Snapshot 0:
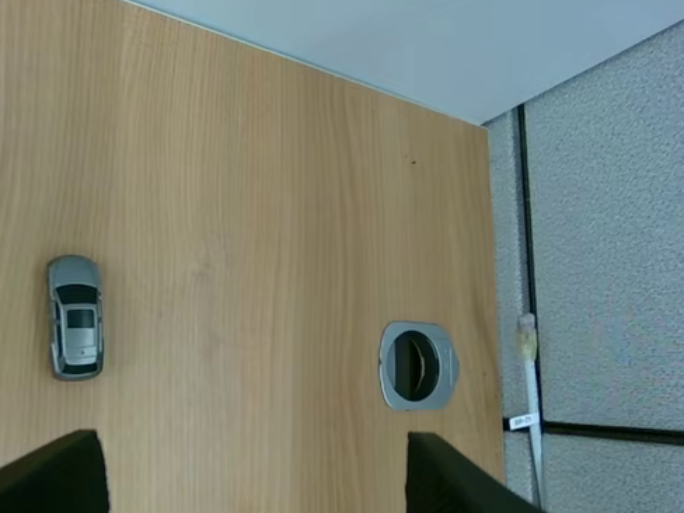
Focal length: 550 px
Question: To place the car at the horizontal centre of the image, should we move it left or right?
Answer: right

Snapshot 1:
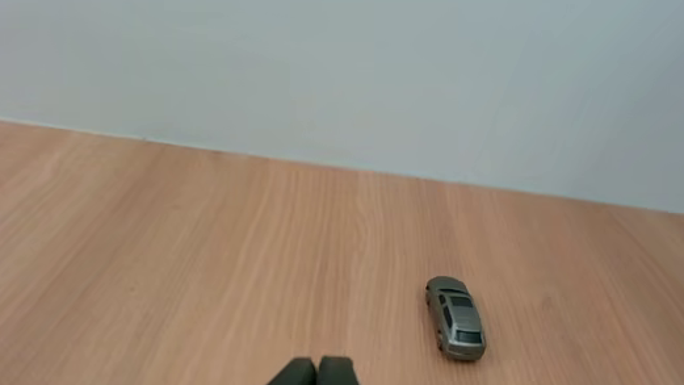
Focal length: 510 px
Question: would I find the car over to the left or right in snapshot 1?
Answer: right

